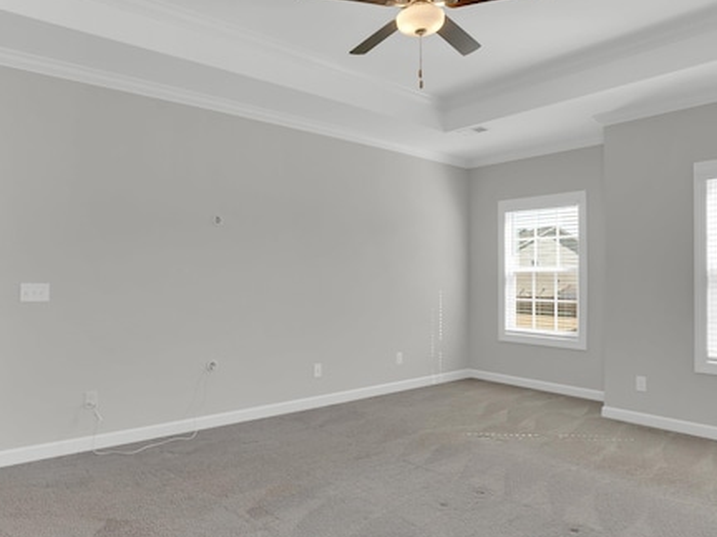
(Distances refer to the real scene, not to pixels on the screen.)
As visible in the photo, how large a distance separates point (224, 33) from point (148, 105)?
34.2 inches

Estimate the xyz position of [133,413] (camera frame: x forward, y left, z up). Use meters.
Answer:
(4.02, 1.73, -1.12)

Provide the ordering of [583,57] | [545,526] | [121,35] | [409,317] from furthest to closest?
[409,317]
[583,57]
[121,35]
[545,526]

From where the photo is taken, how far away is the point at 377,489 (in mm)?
3190

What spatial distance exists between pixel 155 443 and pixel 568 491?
2.92 metres

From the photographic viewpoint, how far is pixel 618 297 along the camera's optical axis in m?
4.89

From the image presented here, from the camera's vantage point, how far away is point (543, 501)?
10.1ft

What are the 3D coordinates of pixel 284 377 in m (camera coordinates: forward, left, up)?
(4.93, 0.69, -1.02)

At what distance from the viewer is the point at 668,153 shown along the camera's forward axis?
4578 millimetres

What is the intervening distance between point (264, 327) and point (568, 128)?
3546mm

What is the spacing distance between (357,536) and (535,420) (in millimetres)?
2700

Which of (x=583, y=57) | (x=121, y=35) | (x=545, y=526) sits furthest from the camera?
(x=583, y=57)

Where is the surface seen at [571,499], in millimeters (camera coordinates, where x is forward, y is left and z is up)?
(3090, -1236, -1344)

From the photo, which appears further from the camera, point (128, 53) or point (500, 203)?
point (500, 203)

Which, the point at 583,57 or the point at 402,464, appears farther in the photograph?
the point at 583,57

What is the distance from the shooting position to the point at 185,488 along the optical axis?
3176 millimetres

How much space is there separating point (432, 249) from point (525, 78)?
2.25 m

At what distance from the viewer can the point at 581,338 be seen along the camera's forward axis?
5.70 meters

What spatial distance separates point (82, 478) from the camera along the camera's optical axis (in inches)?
130

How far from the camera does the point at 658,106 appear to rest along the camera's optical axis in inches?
180

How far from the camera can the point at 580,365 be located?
5709 millimetres

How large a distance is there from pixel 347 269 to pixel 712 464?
3.39 meters

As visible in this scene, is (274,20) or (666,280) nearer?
(274,20)
